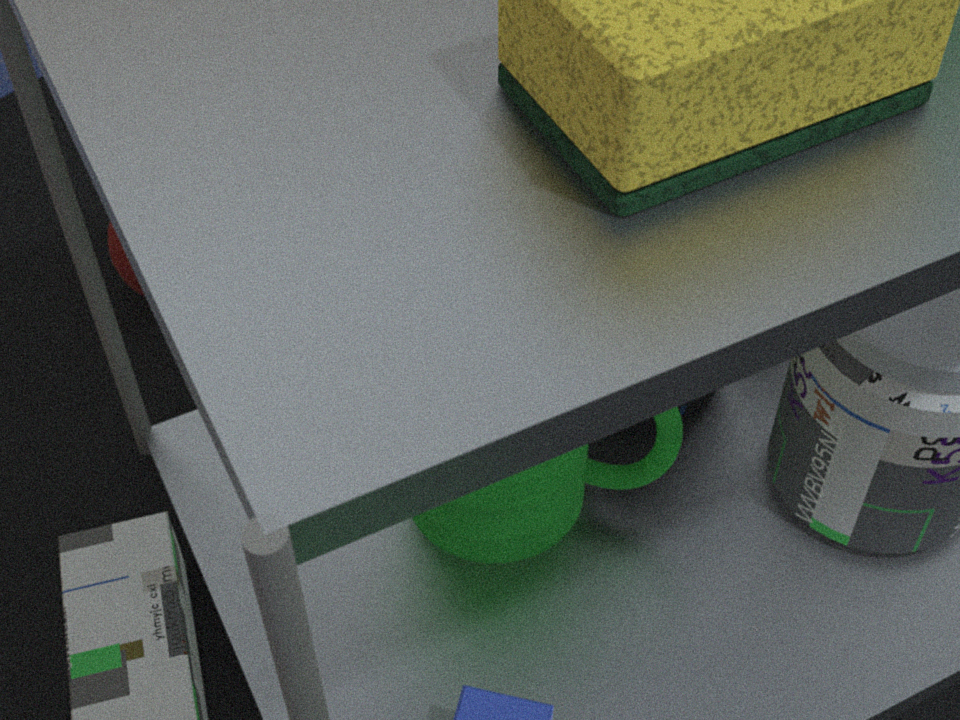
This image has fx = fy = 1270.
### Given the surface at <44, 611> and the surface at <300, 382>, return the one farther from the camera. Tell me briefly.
The surface at <44, 611> is more distant.

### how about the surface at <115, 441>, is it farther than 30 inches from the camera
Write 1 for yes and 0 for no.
0

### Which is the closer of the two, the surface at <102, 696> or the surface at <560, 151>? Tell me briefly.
I'd say the surface at <560, 151>.

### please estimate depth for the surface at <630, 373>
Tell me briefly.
Close to 9.7 inches.

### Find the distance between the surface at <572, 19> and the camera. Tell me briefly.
10.3 inches.

